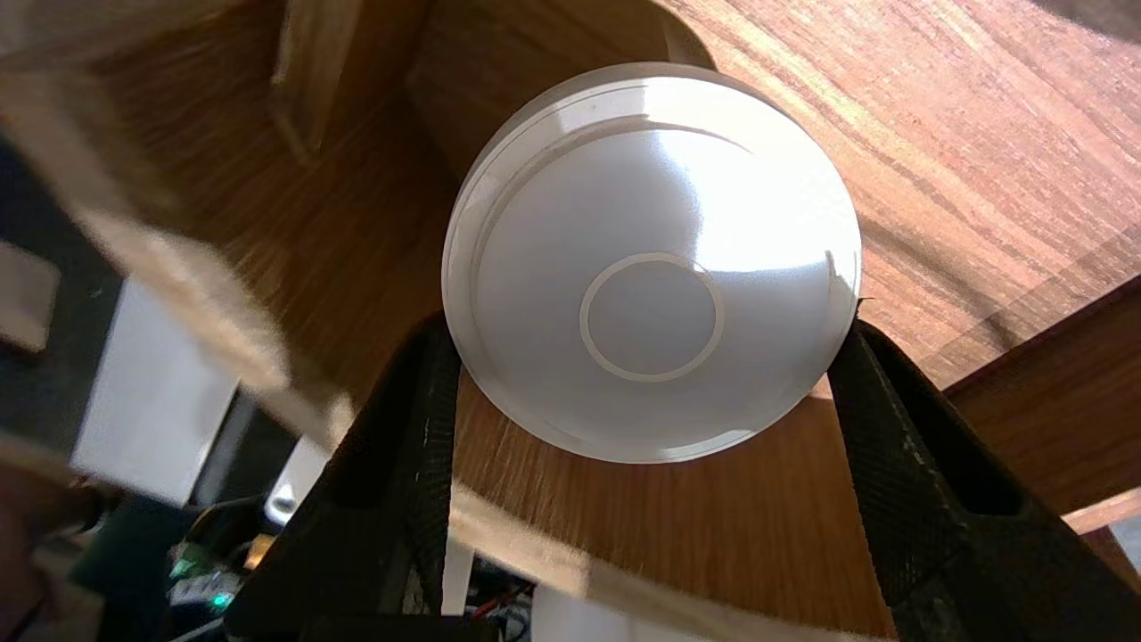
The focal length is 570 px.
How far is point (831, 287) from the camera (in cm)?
9.6
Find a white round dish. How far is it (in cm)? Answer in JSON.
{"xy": [652, 248], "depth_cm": 9.2}
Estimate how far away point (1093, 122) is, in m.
0.167
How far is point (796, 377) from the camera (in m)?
0.104
